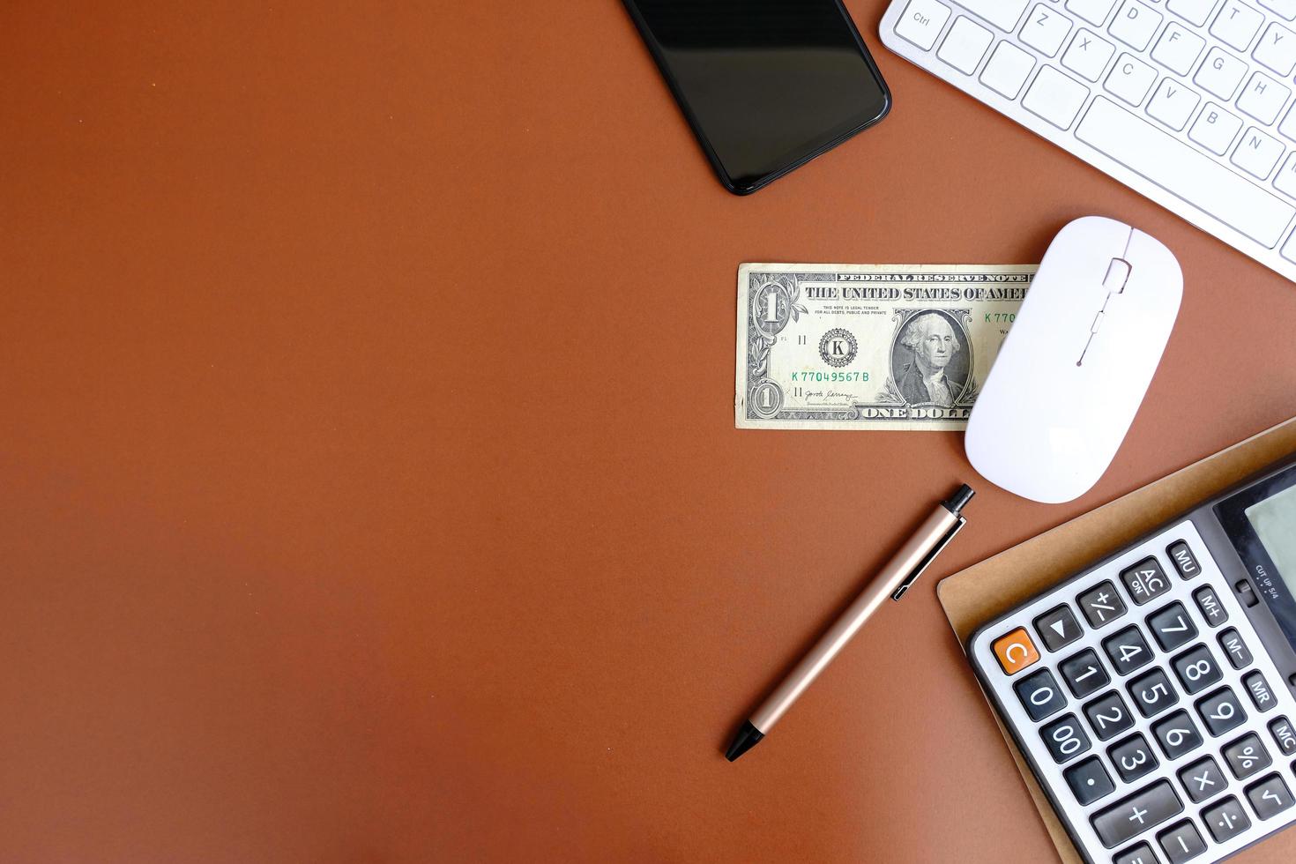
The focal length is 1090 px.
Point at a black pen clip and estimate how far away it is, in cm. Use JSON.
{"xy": [928, 558], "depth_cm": 42.7}
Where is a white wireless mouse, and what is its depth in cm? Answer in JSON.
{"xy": [1076, 361], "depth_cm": 41.3}
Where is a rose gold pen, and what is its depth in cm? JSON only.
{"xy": [857, 615], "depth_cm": 42.5}
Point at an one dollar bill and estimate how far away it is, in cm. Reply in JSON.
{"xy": [868, 342], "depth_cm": 43.7}
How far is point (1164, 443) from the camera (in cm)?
43.0
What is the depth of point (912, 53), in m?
0.433
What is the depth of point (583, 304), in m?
0.445
